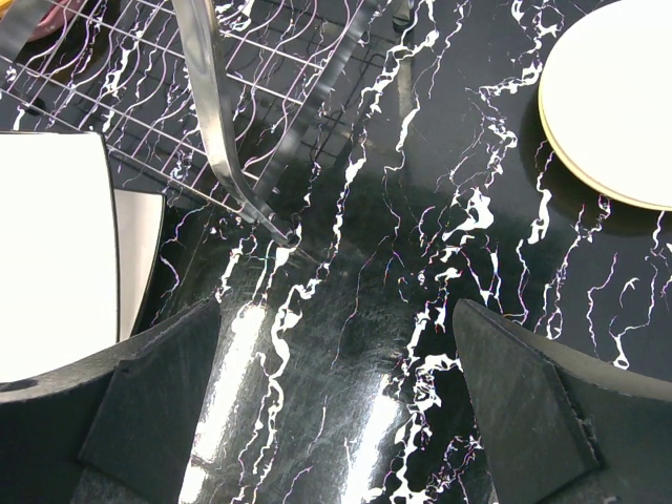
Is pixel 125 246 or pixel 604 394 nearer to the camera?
pixel 604 394

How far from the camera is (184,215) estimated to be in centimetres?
43.0

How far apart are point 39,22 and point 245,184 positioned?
0.442 metres

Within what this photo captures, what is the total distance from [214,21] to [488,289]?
287mm

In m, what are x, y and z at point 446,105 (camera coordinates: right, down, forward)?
(0.105, -0.149, 0.404)

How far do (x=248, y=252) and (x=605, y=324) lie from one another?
32.3 centimetres

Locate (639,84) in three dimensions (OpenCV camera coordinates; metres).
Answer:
(0.266, -0.152, 0.360)

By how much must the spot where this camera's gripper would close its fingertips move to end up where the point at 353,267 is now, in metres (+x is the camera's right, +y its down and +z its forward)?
(0.014, -0.009, 0.236)

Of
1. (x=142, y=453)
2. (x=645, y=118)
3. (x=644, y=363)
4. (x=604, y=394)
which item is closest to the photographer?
(x=604, y=394)

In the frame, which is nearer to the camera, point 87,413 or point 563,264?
point 87,413

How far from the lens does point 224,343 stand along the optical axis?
0.391 meters

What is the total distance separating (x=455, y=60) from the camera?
413mm

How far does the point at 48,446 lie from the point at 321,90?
1.135 feet

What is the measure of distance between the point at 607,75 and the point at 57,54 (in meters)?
0.624

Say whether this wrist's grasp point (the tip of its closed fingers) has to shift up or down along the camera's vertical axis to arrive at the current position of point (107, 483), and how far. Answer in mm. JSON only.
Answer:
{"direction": "down", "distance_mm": 24}

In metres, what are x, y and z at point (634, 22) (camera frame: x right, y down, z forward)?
(0.262, -0.208, 0.362)

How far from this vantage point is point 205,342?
0.439 feet

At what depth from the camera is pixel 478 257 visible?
1.201 ft

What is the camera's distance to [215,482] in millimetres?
365

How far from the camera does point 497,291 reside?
1.169 ft

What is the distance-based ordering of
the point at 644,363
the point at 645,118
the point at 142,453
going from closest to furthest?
the point at 142,453 → the point at 644,363 → the point at 645,118

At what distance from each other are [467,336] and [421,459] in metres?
0.252

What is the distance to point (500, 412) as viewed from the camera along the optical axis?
0.106 metres

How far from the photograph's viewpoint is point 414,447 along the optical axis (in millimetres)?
341

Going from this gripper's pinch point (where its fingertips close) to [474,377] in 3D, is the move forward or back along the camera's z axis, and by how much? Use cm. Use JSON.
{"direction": "back", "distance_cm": 2.3}

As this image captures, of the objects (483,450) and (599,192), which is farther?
(599,192)

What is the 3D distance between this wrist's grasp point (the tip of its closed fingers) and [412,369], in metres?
0.229
